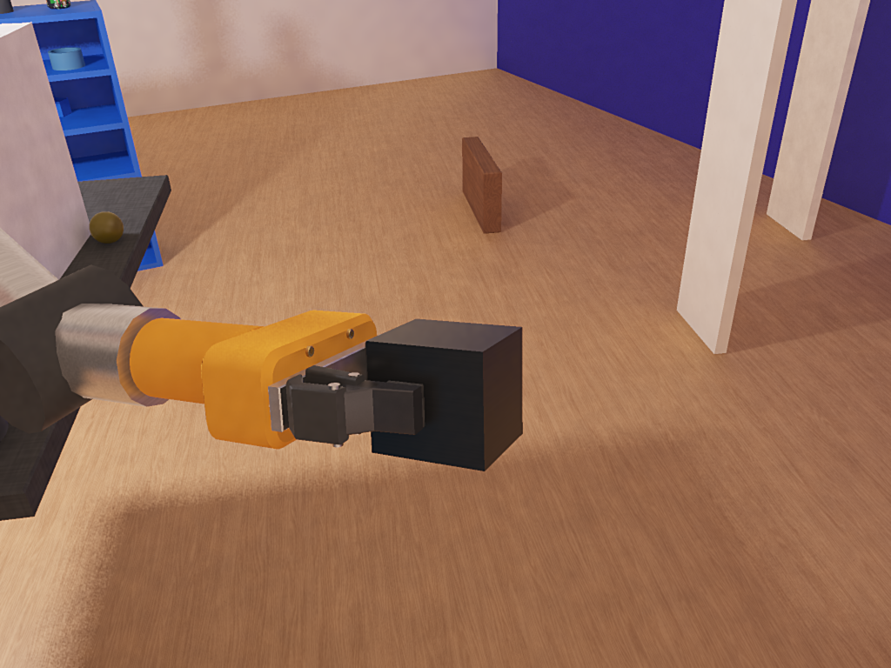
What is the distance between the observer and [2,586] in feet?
4.685

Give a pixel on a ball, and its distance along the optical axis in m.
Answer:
(106, 227), 1.008 m

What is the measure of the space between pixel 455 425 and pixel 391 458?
143.5 cm

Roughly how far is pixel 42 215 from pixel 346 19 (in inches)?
155.87

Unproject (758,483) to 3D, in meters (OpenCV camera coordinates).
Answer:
(0.666, 0.318, 1.618)

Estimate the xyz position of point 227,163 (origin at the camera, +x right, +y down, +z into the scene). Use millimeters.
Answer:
(-1001, -781, 3492)

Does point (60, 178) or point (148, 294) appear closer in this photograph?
point (60, 178)

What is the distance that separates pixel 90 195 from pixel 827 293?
2.059m

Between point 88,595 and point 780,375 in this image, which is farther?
point 780,375

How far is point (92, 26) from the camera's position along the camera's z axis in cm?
239.3

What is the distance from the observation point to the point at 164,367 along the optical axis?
366mm

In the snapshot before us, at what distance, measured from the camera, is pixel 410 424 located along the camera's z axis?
301 mm

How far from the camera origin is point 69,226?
98.9 cm

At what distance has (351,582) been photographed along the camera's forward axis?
1417 mm

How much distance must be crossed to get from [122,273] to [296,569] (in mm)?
728

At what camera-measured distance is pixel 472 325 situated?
336 mm

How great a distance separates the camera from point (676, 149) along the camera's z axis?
138.65 inches

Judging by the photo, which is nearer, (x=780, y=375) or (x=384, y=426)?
(x=384, y=426)
